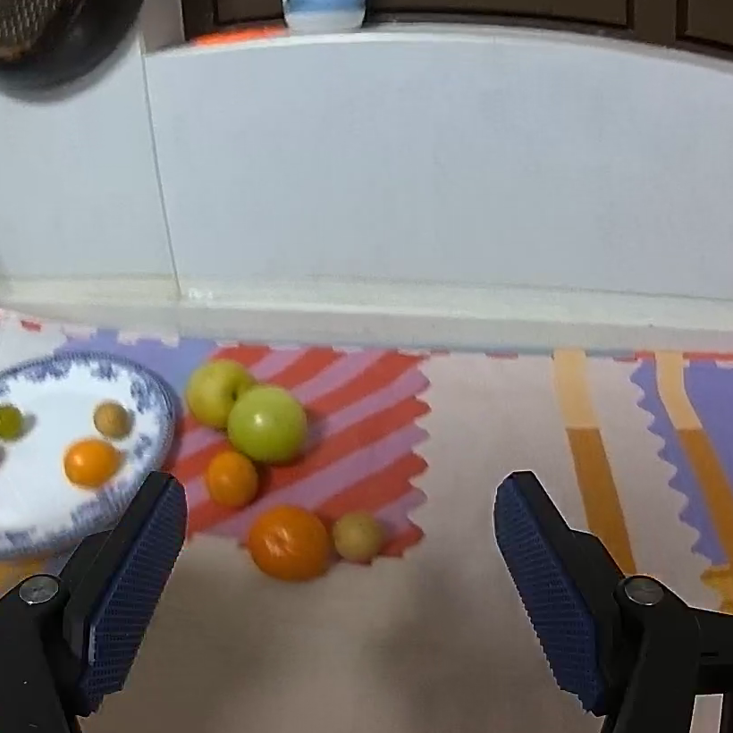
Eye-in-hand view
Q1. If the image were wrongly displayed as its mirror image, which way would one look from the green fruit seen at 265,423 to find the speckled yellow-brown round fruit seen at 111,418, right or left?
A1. right

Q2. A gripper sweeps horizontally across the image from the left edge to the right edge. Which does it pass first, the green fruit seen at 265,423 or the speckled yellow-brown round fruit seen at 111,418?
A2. the speckled yellow-brown round fruit

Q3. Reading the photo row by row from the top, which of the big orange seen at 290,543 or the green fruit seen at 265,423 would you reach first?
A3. the green fruit

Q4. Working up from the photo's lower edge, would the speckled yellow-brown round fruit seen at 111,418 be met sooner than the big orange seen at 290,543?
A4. no

